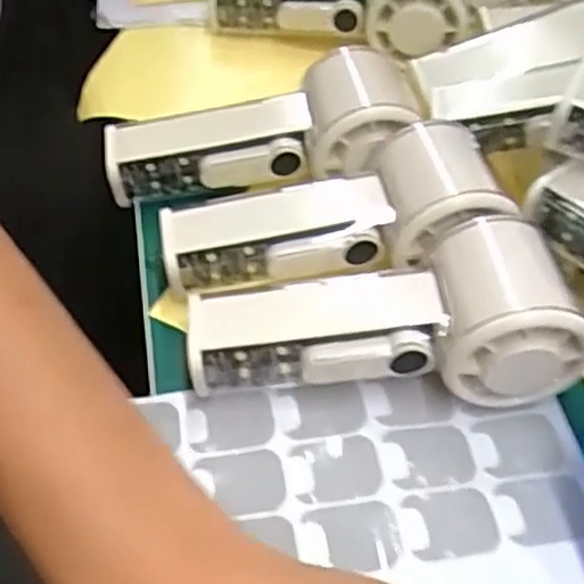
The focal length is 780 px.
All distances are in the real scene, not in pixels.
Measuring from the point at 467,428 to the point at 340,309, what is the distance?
69mm

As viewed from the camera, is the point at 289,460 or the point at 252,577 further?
the point at 289,460

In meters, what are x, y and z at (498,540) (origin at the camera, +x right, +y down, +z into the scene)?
(0.073, 0.088, 0.284)

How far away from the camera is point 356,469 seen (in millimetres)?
298

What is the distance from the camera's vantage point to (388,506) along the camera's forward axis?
29.0cm

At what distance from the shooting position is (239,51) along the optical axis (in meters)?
0.48

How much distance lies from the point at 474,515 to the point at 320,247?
123 mm

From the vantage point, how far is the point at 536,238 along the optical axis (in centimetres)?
31.4

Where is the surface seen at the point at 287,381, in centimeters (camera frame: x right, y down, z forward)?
(-0.2, 3.6, 31.3)

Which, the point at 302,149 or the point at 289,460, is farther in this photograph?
the point at 302,149

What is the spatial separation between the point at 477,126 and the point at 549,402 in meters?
0.14

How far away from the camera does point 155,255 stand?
0.36 m

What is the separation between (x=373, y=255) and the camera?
0.34 meters

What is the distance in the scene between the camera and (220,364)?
0.30 meters

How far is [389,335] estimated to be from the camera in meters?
0.30

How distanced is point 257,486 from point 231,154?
0.16m

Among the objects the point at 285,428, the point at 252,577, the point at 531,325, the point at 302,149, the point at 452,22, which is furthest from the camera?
the point at 452,22

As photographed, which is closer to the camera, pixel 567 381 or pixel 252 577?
pixel 252 577

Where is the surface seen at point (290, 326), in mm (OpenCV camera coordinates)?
(-1, 14, 322)

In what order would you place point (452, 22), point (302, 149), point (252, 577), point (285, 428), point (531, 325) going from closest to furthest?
point (252, 577) < point (531, 325) < point (285, 428) < point (302, 149) < point (452, 22)

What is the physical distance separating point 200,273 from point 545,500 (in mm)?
165

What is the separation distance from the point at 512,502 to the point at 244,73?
0.31 meters

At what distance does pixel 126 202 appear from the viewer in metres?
0.38
